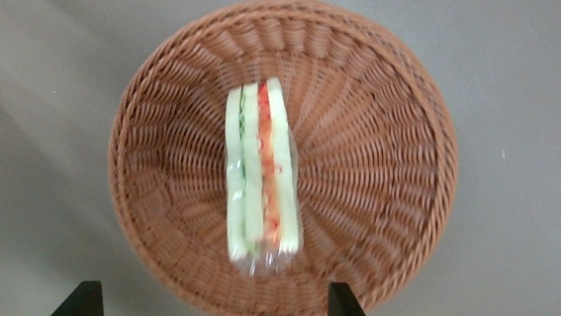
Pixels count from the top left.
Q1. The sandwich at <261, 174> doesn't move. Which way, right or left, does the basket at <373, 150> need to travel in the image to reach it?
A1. left

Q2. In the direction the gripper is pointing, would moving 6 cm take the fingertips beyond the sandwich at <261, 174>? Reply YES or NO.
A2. NO

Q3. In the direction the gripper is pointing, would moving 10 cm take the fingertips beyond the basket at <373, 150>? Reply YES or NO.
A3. NO

